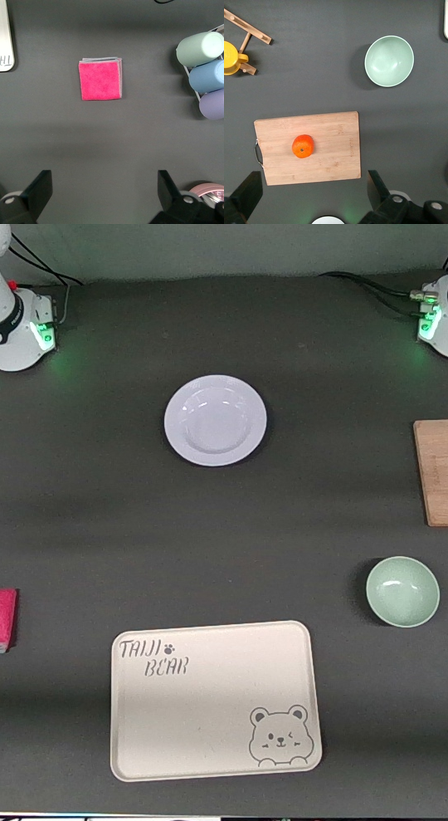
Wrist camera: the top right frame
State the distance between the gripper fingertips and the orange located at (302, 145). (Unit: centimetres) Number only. 37.8
